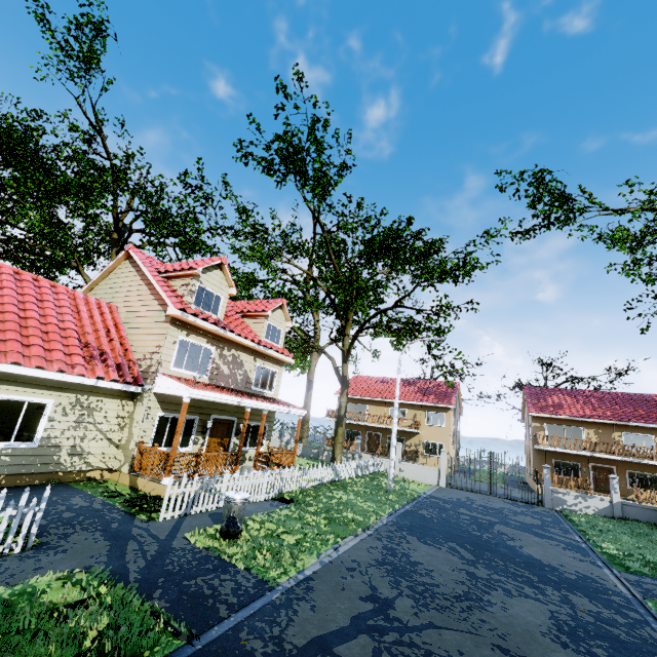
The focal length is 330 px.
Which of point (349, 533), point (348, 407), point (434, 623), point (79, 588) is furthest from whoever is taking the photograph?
point (348, 407)

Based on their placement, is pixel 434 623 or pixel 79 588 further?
pixel 434 623

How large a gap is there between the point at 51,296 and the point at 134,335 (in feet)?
9.84

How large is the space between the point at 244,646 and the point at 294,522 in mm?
5701

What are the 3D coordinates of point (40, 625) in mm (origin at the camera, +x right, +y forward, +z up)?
(-3835, 4375, -3958)

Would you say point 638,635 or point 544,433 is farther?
point 544,433

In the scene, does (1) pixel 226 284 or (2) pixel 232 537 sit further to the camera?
(1) pixel 226 284

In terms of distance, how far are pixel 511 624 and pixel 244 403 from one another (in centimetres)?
1046

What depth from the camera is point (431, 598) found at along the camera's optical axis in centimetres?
677

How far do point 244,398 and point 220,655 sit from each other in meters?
9.46

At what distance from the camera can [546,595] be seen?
771 centimetres

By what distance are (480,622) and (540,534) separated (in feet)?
32.6

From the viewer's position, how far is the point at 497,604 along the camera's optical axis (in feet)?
22.8

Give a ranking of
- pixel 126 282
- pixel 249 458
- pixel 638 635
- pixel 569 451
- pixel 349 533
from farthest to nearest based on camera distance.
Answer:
1. pixel 569 451
2. pixel 249 458
3. pixel 126 282
4. pixel 349 533
5. pixel 638 635

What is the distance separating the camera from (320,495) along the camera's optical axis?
14.3 meters

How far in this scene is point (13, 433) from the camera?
9328 mm

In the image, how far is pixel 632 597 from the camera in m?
8.38

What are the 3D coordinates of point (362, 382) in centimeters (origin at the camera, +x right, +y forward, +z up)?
(444, 4241, -696)

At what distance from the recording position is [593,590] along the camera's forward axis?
842cm

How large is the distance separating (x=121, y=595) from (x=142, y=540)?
7.60 feet

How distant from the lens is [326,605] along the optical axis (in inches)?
236

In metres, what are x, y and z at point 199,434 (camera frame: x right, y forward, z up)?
(-5.49, 14.00, -4.53)

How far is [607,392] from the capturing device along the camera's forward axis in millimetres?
32625
